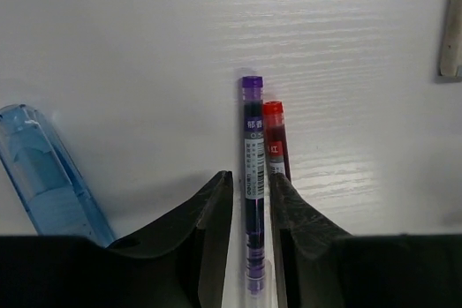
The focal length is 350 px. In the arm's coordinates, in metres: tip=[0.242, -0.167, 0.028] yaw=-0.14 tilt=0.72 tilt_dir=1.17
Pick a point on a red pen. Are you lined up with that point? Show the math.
Red pen: pixel (273, 111)
Where the gripper would land if it went straight down: (243, 168)
Error right in the image ≈ 0.014 m
Error up in the image ≈ 0.027 m
Image right, in the arm's axes = (cos(yaw), sin(yaw)) = (cos(-0.14), sin(-0.14)) = (0.990, -0.140)
Image up, in the arm's axes = (-sin(yaw), cos(yaw)) = (0.140, 0.990)
Move = error right × image right + error up × image up = 0.014 × (0.990, -0.140) + 0.027 × (0.140, 0.990) = (0.018, 0.025) m
Goal = tip + move = (0.242, -0.167) + (0.018, 0.025) = (0.260, -0.142) m
Length of the move = √(0.018² + 0.025²) = 0.031 m
Lined up (within 0.02 m)? 0.031 ≥ 0.02, so no
